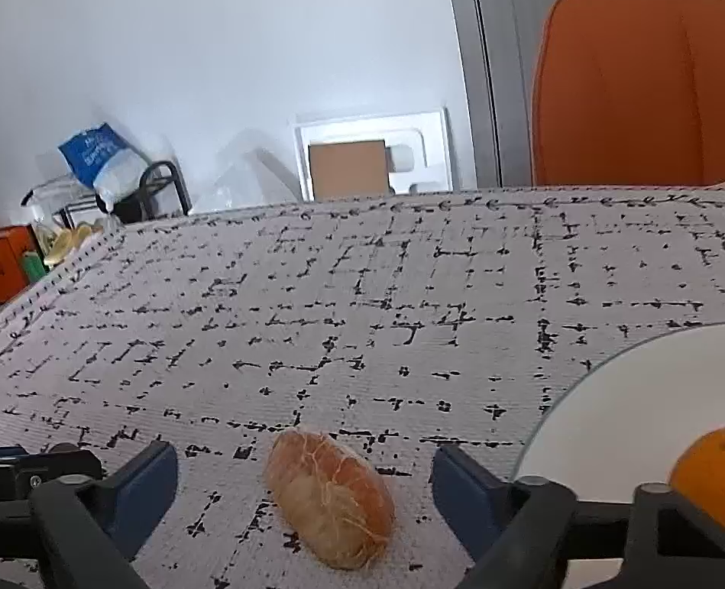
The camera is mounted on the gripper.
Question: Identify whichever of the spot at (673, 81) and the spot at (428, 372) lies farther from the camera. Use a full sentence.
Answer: Measured from the camera, the farther of the spot at (673, 81) and the spot at (428, 372) is the spot at (673, 81).

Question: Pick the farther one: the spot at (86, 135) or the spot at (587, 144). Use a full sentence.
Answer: Of the two, the spot at (86, 135) and the spot at (587, 144), the farther is the spot at (86, 135).

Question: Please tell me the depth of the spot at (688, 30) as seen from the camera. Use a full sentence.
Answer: The estimated depth of the spot at (688, 30) from the camera is 591 mm.

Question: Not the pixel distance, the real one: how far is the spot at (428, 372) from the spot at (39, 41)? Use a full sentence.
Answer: The vector from the spot at (428, 372) to the spot at (39, 41) has a length of 2139 mm.

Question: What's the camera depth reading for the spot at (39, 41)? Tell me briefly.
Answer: The depth of the spot at (39, 41) is 1725 mm.

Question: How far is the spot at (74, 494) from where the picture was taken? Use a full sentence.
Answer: The spot at (74, 494) has a depth from the camera of 81 mm.

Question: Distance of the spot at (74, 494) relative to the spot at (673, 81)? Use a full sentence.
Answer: Measured point to point, the spot at (673, 81) and the spot at (74, 494) are 743 mm apart.

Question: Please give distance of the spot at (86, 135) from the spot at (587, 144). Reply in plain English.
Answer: Straight-line distance, the spot at (86, 135) to the spot at (587, 144): 1721 mm.

